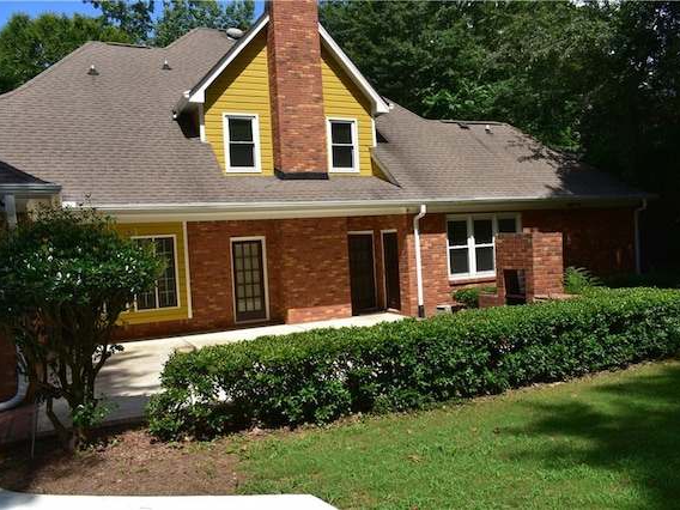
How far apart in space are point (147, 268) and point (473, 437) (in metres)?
3.58

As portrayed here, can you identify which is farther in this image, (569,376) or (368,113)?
(368,113)

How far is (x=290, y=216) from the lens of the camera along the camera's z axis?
41.6 ft

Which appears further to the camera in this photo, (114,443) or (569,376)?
(569,376)

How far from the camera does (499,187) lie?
1512 centimetres

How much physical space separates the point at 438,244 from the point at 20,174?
9.67 metres

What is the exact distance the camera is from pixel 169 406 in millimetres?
5808

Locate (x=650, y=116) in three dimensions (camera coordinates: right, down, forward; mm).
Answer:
(8965, -3989, 16355)

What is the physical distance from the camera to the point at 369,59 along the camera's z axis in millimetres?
26575

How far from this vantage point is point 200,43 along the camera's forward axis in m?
17.5

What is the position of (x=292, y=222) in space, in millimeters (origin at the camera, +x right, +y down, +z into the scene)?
(-1124, -783, 13510)

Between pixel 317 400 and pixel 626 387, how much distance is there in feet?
13.1

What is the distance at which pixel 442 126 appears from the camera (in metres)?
18.1

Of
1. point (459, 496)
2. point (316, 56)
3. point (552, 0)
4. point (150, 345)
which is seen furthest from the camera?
point (552, 0)

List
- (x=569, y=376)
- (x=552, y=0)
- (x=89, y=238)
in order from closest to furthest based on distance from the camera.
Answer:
(x=89, y=238)
(x=569, y=376)
(x=552, y=0)

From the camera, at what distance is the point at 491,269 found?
15.6 meters

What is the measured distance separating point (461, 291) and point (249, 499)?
1045 cm

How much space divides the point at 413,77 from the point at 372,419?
75.3 feet

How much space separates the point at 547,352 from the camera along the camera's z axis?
7451 millimetres

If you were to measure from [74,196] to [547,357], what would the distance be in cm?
876

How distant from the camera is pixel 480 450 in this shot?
16.8ft

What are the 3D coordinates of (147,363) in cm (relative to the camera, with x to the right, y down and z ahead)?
(-339, 191, 1002)

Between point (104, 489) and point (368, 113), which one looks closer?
point (104, 489)
